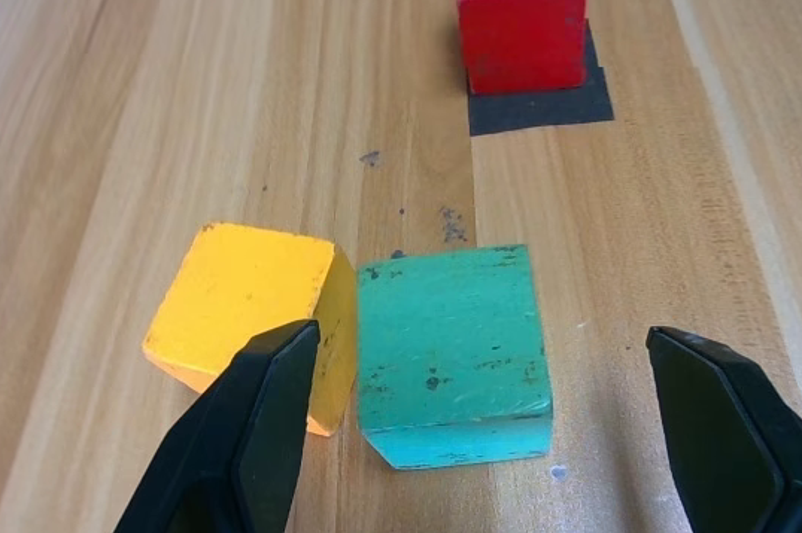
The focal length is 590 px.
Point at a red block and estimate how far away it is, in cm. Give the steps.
Pixel: (521, 3)
Edge pixels: (459, 26), (583, 26)
Size in the image = 583 − 459 = 124 px
Real size ≈ 4.1 cm
Distance = focal length × real size ÷ size in the image = 590 × 4.1 ÷ 124 = 19.5 cm
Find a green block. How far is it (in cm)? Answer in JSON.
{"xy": [453, 371], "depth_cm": 12.6}
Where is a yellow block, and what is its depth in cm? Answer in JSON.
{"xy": [245, 282], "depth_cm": 14.4}
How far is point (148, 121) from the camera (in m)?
0.240
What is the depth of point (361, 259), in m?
0.193
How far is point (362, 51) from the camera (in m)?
0.242
